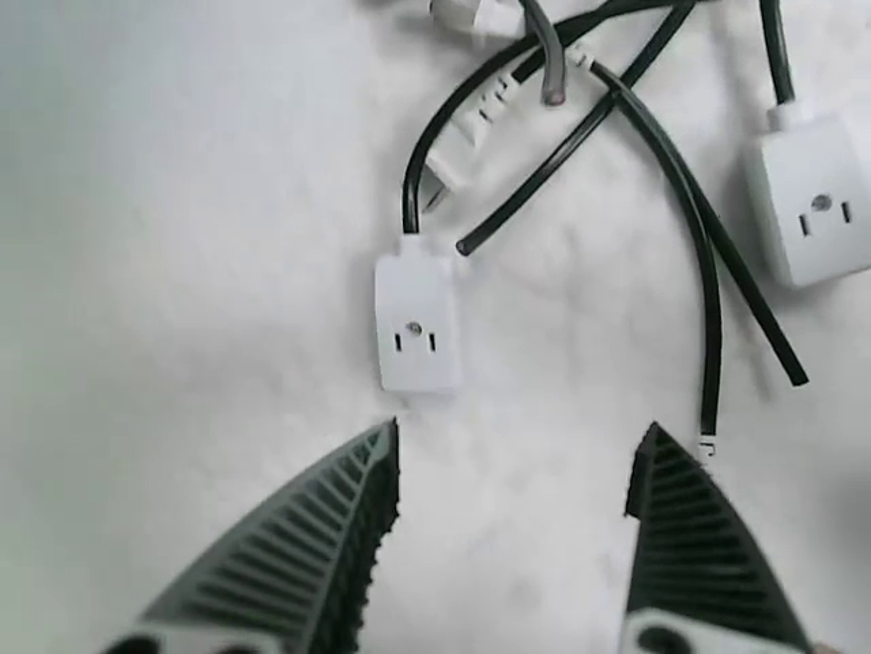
Input: What length does the white connector at <415, 296> have?
Output: 57mm.
Input: What's the depth to the white connector at <415, 296>?
Output: 216mm.
Input: Measure the width of the white connector at <415, 296> from the image.
Output: 29mm.
